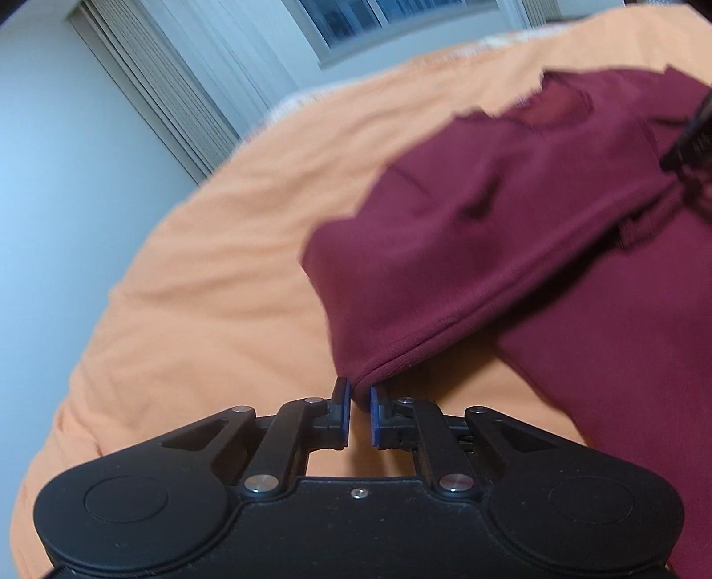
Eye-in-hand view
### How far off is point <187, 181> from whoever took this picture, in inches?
88.3 in

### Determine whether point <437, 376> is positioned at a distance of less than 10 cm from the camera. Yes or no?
no

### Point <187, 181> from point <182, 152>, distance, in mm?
251 mm

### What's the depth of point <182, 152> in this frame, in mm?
2177 mm

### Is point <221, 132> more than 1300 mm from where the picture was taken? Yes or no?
yes

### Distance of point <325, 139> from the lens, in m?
0.371 m

